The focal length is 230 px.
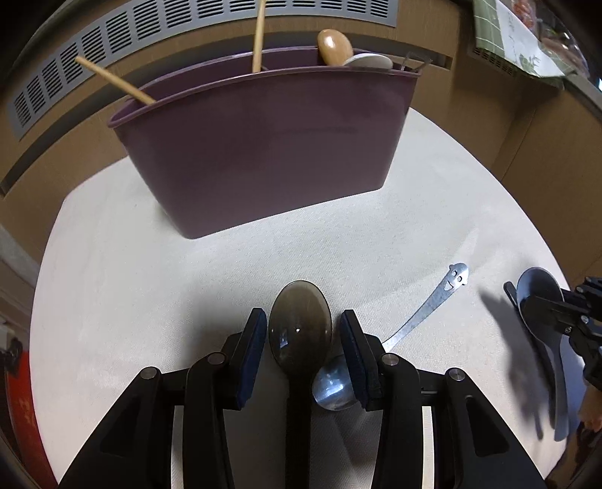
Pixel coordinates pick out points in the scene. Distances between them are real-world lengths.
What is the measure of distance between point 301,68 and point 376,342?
128 mm

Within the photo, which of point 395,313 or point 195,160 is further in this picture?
point 395,313

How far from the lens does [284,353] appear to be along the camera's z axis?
0.356 feet

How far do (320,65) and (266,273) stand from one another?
0.541ft

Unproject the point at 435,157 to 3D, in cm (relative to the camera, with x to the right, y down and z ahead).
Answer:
(15.5, -11.2, 21.9)

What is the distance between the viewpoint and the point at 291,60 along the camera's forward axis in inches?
5.09

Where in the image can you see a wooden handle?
(334,47)

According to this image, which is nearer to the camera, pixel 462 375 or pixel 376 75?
pixel 462 375

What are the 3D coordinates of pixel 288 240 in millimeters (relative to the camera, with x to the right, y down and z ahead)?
(-9, -10, 158)

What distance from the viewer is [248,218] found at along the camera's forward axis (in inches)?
6.36

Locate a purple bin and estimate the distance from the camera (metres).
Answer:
(263, 151), 0.118 metres

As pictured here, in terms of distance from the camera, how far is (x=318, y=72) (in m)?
0.085

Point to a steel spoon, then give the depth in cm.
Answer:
(425, 314), 12.6 cm

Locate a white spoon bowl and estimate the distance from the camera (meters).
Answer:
(371,61), 0.085 meters

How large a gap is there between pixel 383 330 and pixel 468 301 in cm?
7.1

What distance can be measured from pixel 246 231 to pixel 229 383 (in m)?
0.113

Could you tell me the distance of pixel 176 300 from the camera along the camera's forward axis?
0.438 feet

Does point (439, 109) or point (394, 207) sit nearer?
point (394, 207)

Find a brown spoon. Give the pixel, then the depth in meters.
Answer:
(300, 333), 0.111 meters

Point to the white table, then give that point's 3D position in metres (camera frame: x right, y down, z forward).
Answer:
(151,286), at (-0.108, 0.023, 0.139)

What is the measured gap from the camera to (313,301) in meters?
0.119

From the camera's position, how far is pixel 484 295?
5.12 inches

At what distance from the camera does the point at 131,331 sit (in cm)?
12.0
